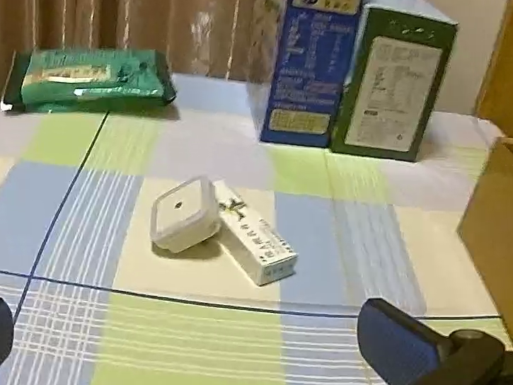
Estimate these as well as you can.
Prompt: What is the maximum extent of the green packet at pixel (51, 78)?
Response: I make the green packet at pixel (51, 78) about 212 millimetres.

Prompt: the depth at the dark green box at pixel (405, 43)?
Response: Around 563 millimetres.

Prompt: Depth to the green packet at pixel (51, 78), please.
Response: The green packet at pixel (51, 78) sits about 645 millimetres away.

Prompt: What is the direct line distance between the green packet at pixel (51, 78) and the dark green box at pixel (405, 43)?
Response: Just about 433 millimetres.

